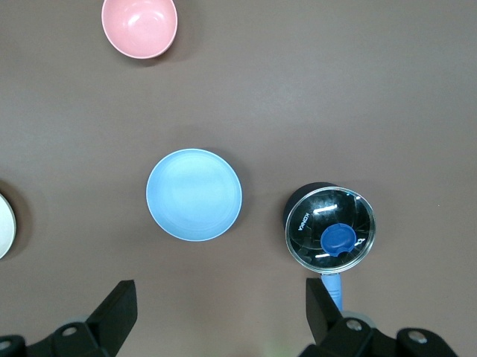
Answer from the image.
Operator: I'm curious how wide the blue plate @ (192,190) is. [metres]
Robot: Approx. 0.196 metres
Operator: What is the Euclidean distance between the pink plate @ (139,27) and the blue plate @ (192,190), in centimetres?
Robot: Approx. 33.0 centimetres
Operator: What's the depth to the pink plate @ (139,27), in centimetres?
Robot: Approx. 53.7 centimetres
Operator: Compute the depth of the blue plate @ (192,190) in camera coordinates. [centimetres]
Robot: Approx. 61.7 centimetres
